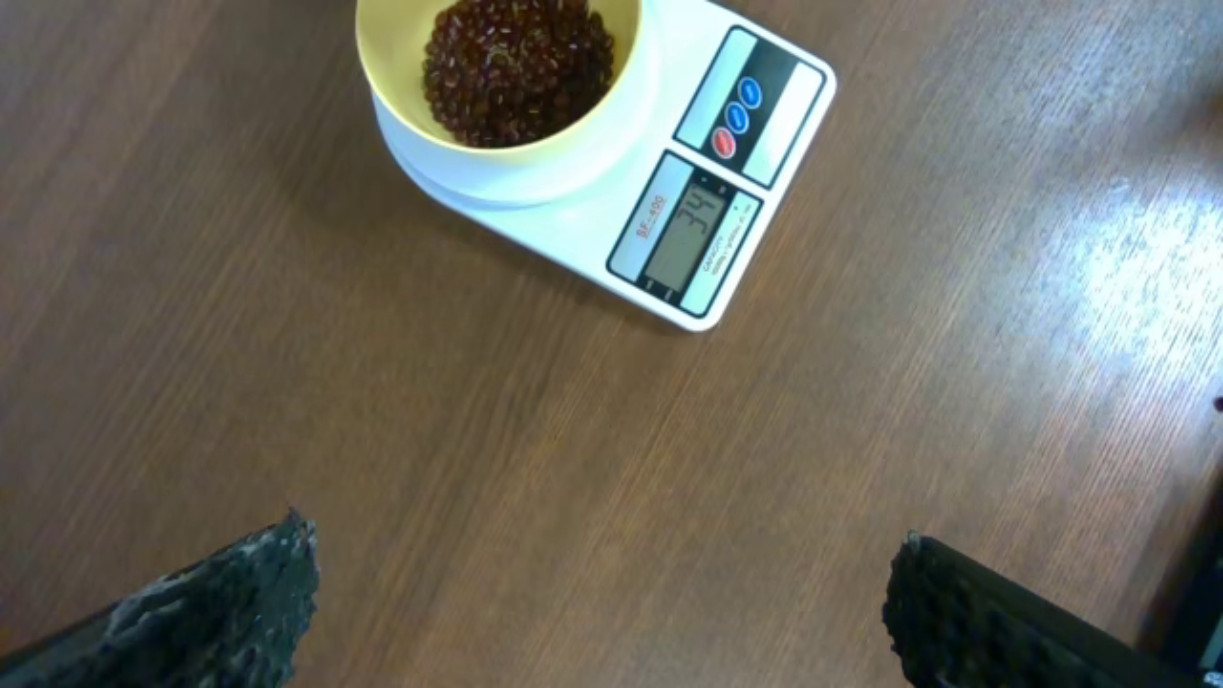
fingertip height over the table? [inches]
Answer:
I'd estimate 9 inches.
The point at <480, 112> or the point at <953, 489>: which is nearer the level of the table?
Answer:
It's the point at <953, 489>.
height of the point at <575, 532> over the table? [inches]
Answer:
It's 0 inches up.
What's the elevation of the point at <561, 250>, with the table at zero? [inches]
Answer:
It's 1 inch up.
